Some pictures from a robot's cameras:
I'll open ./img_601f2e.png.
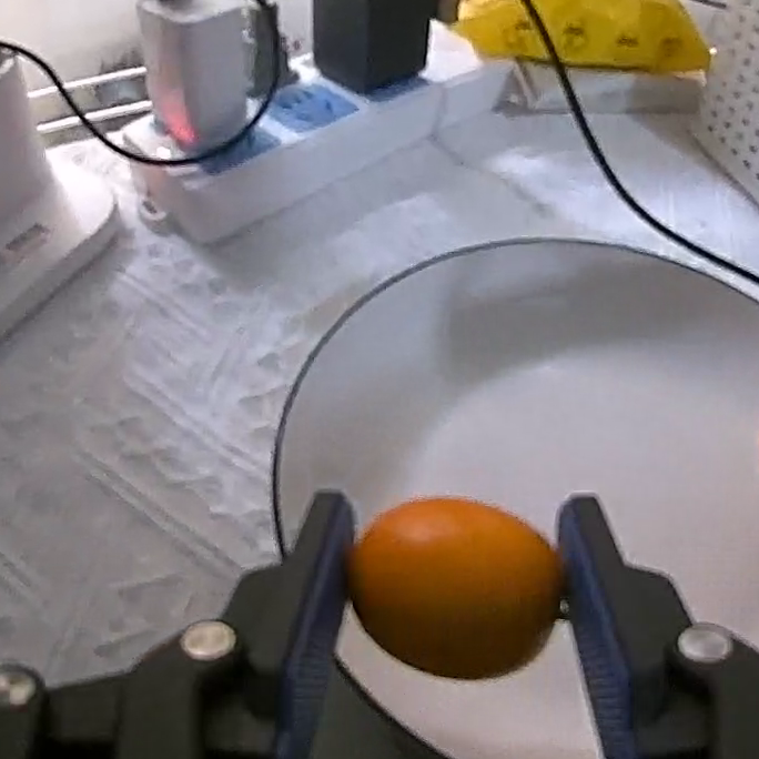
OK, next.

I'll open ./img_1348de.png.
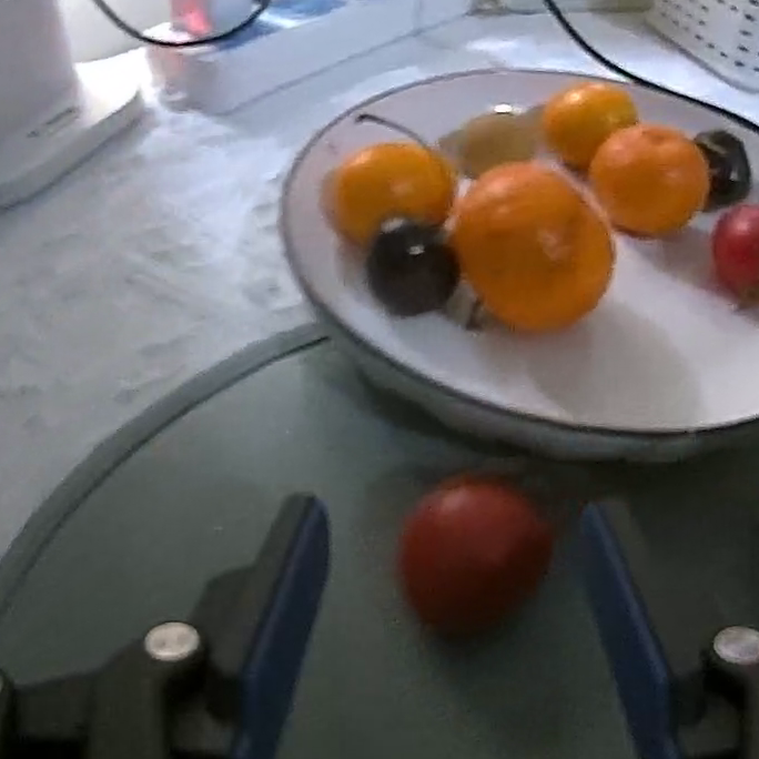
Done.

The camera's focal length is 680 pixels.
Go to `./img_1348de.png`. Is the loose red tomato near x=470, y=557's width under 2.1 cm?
No
